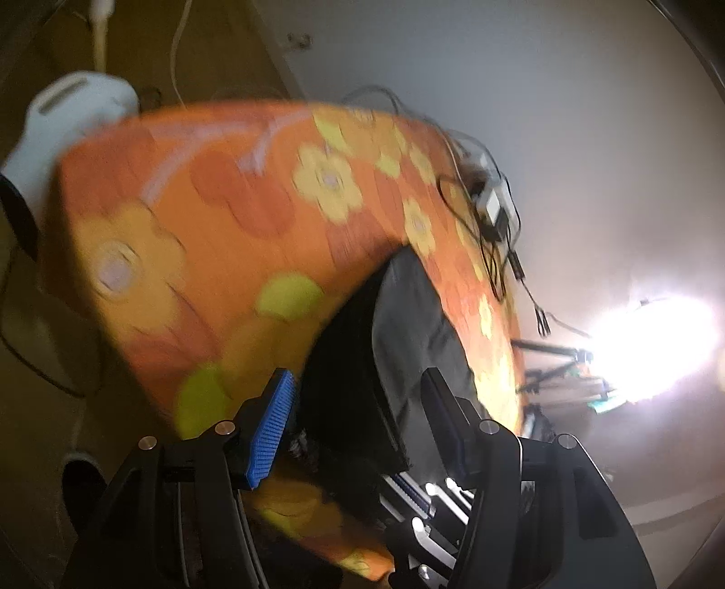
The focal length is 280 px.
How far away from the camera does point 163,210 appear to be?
4.03 inches

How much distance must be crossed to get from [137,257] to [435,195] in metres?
0.338

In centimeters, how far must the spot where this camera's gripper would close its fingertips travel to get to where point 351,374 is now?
0.9

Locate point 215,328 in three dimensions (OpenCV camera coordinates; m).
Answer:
(-0.064, 0.012, 0.115)

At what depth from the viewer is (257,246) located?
0.458 feet

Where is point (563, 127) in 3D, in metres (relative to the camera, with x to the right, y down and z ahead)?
(0.410, -0.347, 0.355)

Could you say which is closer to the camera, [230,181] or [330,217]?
[230,181]

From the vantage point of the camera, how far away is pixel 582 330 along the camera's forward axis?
52.3 cm

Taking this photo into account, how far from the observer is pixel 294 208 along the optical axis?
163 millimetres

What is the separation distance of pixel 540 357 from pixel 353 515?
2.265 feet

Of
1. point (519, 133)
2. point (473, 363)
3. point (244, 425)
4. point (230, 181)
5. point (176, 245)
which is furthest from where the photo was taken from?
point (519, 133)

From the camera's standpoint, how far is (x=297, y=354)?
0.145 m

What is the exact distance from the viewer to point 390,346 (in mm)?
195

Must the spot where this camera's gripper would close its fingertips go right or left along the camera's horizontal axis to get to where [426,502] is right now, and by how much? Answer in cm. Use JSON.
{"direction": "right", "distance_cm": 3.8}

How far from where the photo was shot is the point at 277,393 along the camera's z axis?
0.096 m

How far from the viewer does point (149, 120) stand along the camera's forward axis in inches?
3.70

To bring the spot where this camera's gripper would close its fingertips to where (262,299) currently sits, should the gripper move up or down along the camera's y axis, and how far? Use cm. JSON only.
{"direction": "up", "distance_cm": 3.6}

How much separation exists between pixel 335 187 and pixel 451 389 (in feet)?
0.693

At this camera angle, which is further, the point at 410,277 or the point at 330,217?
the point at 410,277

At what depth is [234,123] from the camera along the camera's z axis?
136 mm

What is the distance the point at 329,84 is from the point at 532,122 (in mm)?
510

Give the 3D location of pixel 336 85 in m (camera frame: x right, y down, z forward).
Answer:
(-0.051, -0.560, 0.564)

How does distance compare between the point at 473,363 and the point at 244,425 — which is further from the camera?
the point at 473,363

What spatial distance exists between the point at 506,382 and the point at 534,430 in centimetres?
30.8

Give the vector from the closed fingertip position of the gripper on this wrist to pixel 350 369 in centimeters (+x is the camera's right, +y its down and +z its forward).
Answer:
(-0.3, 0.0, 1.0)

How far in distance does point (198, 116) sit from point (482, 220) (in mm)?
470

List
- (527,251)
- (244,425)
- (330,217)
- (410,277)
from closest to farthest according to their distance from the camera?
(244,425) < (330,217) < (410,277) < (527,251)
